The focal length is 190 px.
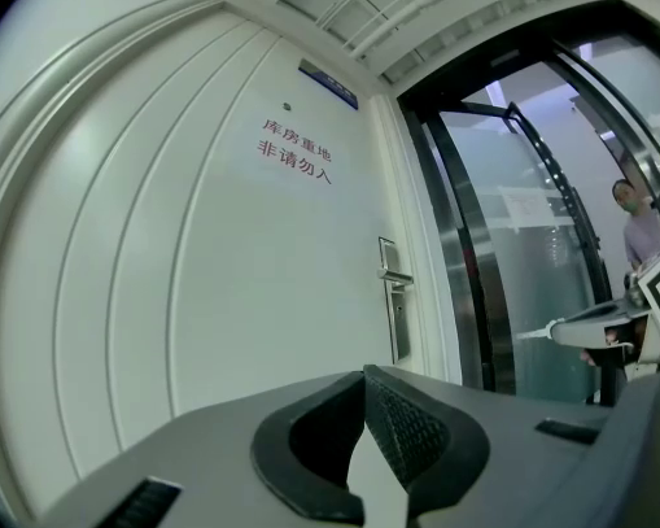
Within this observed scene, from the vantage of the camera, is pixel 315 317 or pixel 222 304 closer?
pixel 222 304

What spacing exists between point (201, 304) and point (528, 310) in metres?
0.972

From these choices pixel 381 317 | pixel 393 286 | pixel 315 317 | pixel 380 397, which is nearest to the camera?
pixel 380 397

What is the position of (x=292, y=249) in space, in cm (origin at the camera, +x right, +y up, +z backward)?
(-6.7, 2.6, -34.9)

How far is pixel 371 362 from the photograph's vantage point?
14.92 inches

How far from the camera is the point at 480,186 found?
728 millimetres

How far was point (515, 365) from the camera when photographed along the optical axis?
19.67 inches

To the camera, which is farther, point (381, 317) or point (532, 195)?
point (532, 195)

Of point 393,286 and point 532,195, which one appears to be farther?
point 532,195

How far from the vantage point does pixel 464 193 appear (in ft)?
2.562

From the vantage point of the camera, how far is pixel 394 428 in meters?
0.068

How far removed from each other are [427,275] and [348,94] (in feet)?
2.603

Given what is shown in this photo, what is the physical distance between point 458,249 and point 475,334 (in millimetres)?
341

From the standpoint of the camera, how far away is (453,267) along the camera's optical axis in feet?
2.242

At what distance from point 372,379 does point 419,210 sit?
0.640m

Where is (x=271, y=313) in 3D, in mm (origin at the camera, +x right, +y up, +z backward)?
(-91, -75, -295)

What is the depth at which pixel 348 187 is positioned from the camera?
0.499 metres

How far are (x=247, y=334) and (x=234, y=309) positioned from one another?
39mm

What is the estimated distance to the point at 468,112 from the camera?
2.650 ft

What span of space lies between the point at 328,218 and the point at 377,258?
167mm

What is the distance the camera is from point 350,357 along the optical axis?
1.163ft

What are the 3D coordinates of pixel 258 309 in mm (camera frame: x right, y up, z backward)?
(-108, -67, -284)

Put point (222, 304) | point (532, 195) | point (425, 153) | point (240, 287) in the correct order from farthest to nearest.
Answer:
point (425, 153)
point (532, 195)
point (240, 287)
point (222, 304)
